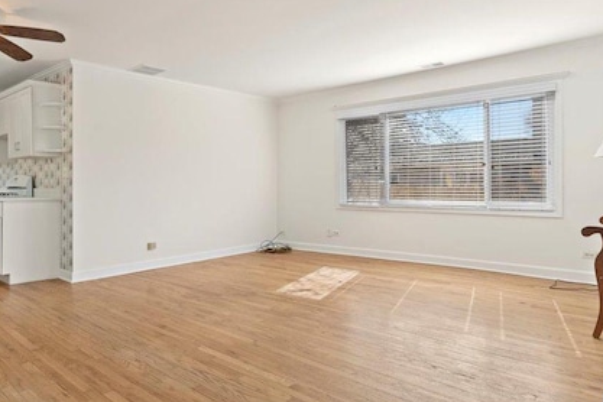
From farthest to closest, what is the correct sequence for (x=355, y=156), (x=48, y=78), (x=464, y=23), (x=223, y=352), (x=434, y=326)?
(x=355, y=156), (x=48, y=78), (x=464, y=23), (x=434, y=326), (x=223, y=352)

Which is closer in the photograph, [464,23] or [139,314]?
[139,314]

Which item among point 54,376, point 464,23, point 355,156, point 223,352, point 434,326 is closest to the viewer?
point 54,376

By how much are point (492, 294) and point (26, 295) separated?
4.37 meters

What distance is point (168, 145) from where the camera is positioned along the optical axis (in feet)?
17.8

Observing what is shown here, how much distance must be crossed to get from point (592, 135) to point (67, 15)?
5.04 meters

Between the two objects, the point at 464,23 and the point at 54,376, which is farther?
the point at 464,23

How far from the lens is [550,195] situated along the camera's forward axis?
4.98 meters

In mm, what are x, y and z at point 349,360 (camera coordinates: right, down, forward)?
(262, 938, 2613)

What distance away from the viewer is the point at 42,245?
14.6ft

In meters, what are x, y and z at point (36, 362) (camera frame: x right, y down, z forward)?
(-1.56, 0.95, 2.35)

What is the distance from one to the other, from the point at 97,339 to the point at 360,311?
204cm

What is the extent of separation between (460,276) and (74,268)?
4206 millimetres

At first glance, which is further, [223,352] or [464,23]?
[464,23]

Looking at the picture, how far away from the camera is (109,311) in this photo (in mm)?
3385

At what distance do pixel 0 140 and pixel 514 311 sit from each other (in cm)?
634

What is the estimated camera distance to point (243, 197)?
659 cm

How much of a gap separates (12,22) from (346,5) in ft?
9.06

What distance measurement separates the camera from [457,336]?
313 centimetres

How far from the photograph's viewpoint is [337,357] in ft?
8.69

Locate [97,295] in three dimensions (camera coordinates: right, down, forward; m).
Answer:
(-1.94, 0.90, 3.86)

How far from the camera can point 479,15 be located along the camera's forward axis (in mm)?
3832

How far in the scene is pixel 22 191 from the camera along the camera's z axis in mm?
5021
